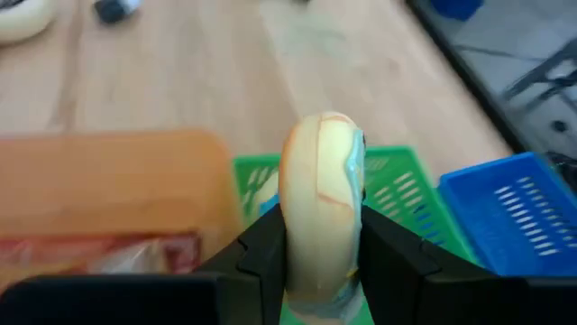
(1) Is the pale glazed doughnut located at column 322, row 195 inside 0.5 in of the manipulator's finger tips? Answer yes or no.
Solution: no
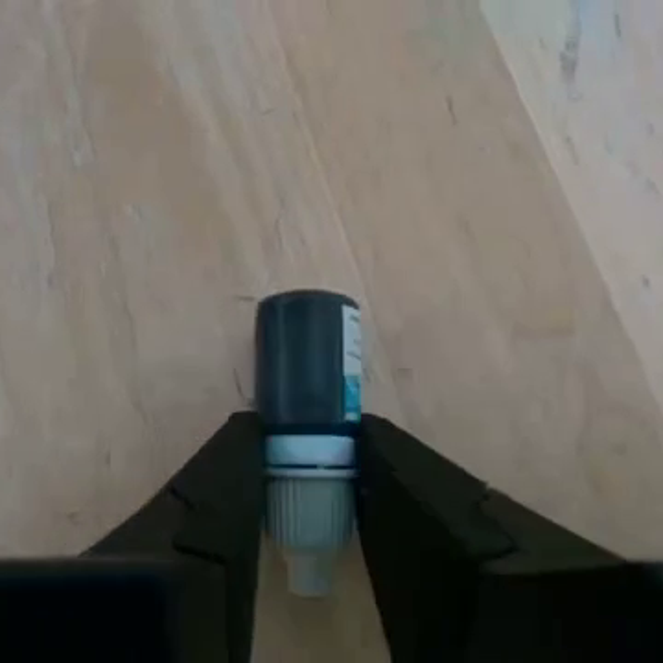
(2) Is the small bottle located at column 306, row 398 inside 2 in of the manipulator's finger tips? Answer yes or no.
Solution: yes
